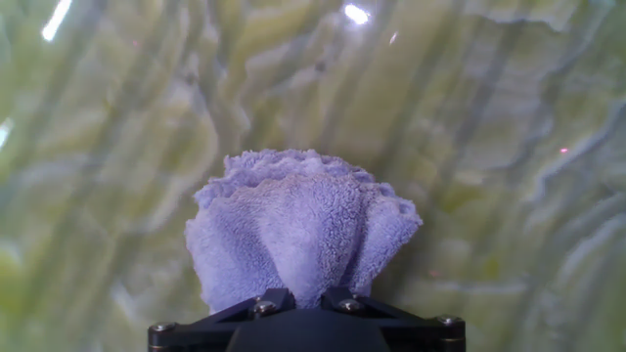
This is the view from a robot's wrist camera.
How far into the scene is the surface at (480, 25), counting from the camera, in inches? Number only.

11.3

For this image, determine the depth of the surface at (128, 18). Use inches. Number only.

10.8

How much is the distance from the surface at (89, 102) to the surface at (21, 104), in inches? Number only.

1.6

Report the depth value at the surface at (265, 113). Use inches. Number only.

10.9

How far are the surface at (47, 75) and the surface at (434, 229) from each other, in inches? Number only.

10.2

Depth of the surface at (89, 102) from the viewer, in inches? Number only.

10.7

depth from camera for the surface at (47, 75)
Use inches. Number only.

10.6

